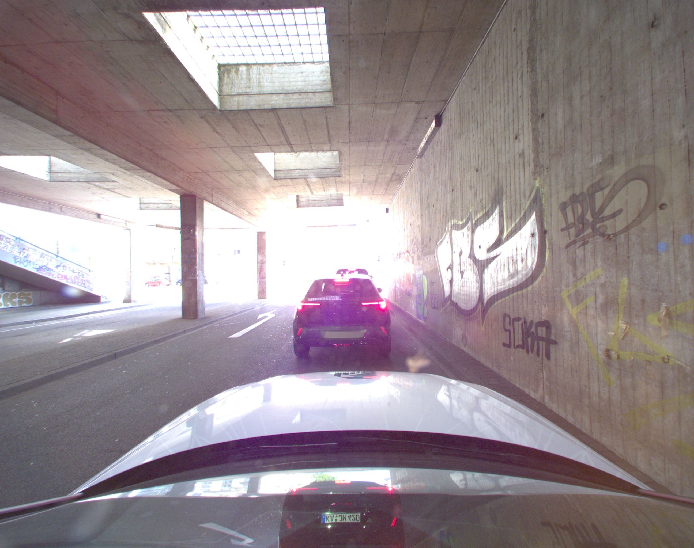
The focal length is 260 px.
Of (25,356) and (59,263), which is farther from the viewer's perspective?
(59,263)

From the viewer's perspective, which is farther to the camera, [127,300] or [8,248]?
[127,300]

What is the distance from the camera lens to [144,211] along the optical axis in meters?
13.0

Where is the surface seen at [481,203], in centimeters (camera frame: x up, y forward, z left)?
(104, 399, -200)

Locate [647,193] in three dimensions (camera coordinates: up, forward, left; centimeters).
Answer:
(54, 179, -204)

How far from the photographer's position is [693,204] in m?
1.56

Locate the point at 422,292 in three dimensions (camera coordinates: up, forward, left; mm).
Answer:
(-583, 7473, -2018)

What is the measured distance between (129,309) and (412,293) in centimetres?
1460

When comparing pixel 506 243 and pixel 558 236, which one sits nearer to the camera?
pixel 558 236

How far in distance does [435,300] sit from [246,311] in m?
8.00

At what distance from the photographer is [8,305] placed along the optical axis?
12724 mm

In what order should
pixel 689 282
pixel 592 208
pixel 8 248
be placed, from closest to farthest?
pixel 689 282, pixel 592 208, pixel 8 248

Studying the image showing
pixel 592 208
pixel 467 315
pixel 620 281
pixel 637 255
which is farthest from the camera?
pixel 467 315

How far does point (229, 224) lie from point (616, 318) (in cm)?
1786

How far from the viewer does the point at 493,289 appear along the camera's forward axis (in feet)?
12.2

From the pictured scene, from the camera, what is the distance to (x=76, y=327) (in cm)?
822

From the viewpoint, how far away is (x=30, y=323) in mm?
9815

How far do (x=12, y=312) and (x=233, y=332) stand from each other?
13.1 meters

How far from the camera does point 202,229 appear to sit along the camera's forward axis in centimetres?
888

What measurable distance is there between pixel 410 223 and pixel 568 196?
6.38 m

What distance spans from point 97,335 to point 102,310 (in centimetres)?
816

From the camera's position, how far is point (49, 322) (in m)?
9.82

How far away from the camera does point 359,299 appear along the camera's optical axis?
14.6 ft
